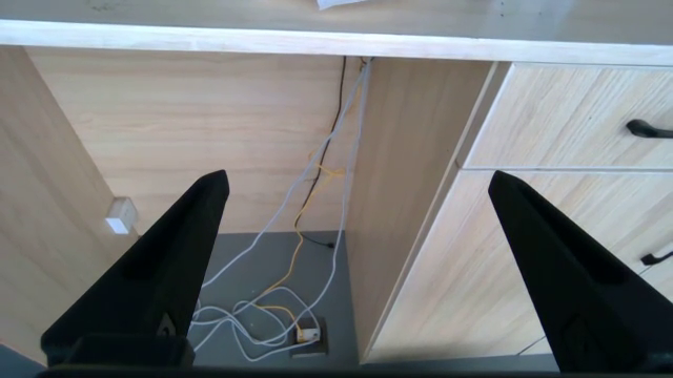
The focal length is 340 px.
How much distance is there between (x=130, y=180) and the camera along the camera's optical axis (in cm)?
103.8

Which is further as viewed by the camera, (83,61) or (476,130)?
(83,61)

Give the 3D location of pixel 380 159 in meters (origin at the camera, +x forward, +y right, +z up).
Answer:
(0.734, 0.089, 0.082)

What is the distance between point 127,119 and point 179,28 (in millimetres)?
757

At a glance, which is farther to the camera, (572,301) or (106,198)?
(106,198)

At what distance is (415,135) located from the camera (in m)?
0.521

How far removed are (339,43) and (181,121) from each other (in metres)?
0.751

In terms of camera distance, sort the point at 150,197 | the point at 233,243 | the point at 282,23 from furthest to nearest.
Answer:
the point at 233,243, the point at 150,197, the point at 282,23

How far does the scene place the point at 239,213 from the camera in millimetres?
1190

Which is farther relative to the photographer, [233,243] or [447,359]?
[233,243]

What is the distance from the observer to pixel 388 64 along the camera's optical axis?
65.6 cm

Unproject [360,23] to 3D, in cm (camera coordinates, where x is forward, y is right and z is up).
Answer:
(27.8, 1.8, 13.9)

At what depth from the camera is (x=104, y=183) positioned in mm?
1019

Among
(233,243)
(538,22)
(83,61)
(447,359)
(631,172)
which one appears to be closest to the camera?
(538,22)

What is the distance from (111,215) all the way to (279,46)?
3.281 feet

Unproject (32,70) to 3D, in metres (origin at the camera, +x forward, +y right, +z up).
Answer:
(0.757, -0.661, 0.279)

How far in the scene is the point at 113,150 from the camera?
0.951m

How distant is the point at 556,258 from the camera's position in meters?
0.092

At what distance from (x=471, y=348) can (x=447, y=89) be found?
74.8 centimetres

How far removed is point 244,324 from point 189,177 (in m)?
0.474

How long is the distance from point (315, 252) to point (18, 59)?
0.904 meters

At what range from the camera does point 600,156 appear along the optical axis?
0.398 m

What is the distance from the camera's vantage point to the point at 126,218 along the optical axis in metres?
1.074
